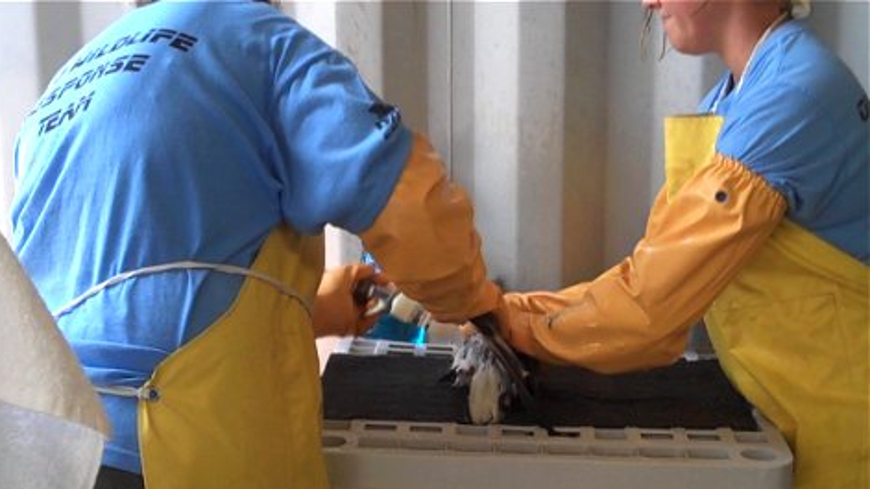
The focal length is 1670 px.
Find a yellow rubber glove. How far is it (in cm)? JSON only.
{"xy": [654, 277], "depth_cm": 275.2}
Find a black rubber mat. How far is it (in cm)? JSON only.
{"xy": [553, 392], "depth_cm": 295.4}
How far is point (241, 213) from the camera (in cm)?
246.3
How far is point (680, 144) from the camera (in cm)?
299.6
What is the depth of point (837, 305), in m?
2.775
